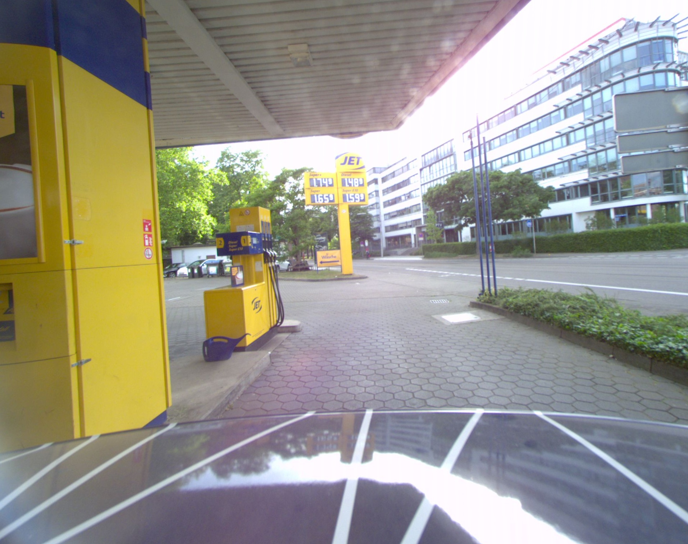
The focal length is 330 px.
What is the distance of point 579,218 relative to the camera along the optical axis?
113 ft

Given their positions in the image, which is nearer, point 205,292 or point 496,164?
point 205,292

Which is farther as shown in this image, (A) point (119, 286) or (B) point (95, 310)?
(A) point (119, 286)

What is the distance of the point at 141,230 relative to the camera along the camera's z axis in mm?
2766

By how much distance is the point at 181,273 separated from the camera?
2976cm

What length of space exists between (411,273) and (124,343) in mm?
20691

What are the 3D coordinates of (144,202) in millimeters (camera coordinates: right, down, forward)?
(-1624, -584, 2804)

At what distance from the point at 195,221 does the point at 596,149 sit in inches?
1704

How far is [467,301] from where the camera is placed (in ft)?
32.6

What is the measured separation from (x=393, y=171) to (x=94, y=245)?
255 feet

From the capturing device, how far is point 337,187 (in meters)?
20.5

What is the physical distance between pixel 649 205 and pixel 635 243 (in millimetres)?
9717

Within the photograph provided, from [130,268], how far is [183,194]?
37.8m

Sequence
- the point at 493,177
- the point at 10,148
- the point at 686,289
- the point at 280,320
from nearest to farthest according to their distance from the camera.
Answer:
the point at 10,148
the point at 280,320
the point at 686,289
the point at 493,177

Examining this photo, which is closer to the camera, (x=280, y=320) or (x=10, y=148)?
(x=10, y=148)

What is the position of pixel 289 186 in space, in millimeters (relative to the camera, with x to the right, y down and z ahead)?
(-4505, -7357, 27962)

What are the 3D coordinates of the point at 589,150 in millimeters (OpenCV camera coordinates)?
(26430, -12922, 32013)

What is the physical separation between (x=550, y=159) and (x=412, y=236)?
115 ft

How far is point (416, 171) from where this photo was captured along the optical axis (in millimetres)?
65285

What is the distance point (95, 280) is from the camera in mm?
2338

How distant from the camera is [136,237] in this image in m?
2.71

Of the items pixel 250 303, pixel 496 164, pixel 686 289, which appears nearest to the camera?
pixel 250 303

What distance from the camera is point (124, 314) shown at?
8.42 feet
